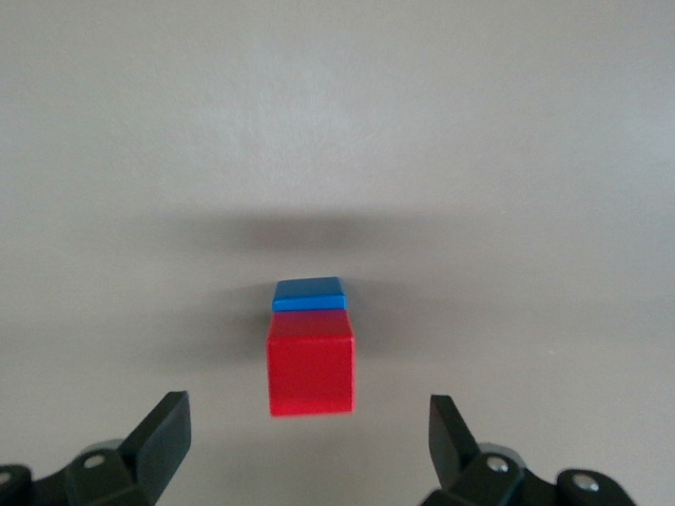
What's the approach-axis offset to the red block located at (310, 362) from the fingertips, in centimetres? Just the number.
6.5
